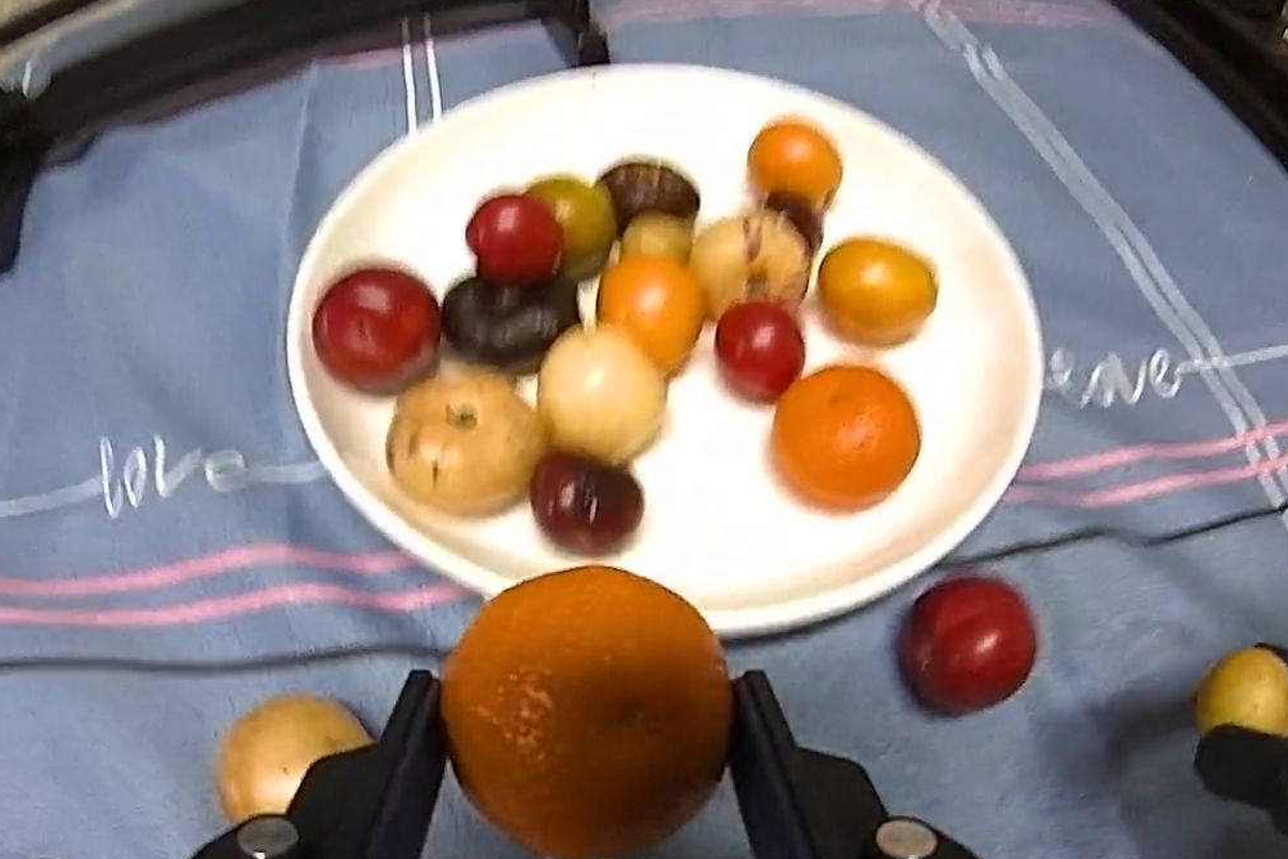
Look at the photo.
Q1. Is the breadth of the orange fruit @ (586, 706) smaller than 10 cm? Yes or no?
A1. Yes.

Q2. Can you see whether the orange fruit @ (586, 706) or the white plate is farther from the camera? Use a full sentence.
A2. Comparing the white plate and the orange fruit @ (586, 706), the more distant object is the white plate.

